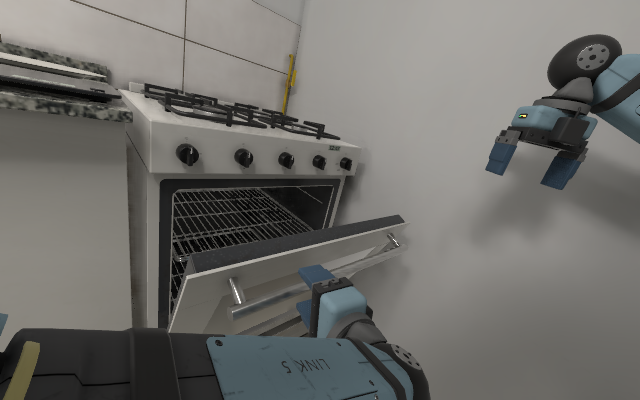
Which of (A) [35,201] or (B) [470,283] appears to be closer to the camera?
(A) [35,201]

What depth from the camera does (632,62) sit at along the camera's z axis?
1.074 feet

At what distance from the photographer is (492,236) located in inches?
25.08

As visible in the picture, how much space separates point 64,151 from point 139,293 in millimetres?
477

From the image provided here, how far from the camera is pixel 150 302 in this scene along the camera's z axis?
600mm

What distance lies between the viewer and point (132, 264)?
808mm

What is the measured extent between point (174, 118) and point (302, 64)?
83.0cm

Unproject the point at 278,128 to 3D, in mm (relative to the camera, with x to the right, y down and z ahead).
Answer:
(-135, -233, 798)

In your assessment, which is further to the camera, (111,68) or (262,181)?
(111,68)

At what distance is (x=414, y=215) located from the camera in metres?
0.79

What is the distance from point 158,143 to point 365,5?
862 mm

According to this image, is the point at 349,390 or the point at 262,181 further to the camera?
the point at 262,181

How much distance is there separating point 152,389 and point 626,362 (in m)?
0.82

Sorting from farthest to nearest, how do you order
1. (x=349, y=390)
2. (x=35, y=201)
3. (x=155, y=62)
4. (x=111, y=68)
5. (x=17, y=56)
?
1. (x=155, y=62)
2. (x=111, y=68)
3. (x=17, y=56)
4. (x=35, y=201)
5. (x=349, y=390)

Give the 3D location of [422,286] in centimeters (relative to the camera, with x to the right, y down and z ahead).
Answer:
(32.8, 27.6, 78.4)

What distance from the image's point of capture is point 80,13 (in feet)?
2.33

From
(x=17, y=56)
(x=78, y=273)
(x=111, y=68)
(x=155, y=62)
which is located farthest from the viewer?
(x=155, y=62)

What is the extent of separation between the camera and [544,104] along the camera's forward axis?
0.38m

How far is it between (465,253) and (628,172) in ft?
1.14

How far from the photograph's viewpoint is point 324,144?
2.341ft

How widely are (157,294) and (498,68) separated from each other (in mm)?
1009

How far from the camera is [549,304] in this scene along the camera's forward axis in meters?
0.56

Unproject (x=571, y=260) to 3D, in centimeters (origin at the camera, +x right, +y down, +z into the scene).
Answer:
(54.6, 13.1, 53.3)
